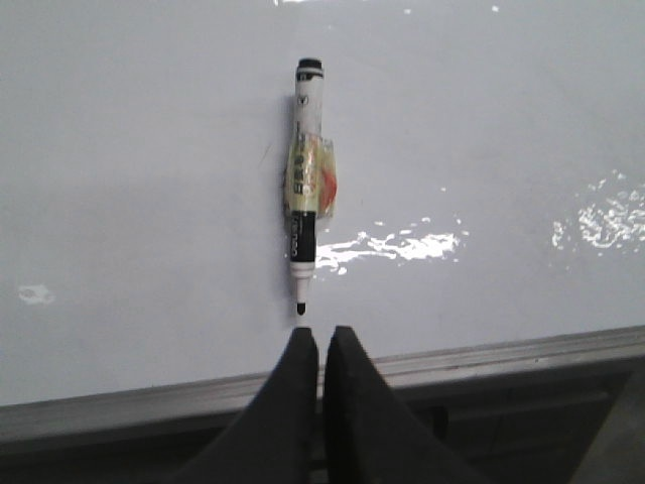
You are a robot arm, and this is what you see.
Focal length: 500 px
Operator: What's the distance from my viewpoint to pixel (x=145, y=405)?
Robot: Approximately 0.276 m
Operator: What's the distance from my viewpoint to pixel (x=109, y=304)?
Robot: Approximately 0.278 m
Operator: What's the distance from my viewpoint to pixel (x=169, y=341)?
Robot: Approximately 0.281 m
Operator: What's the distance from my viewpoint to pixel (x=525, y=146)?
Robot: Approximately 0.304 m
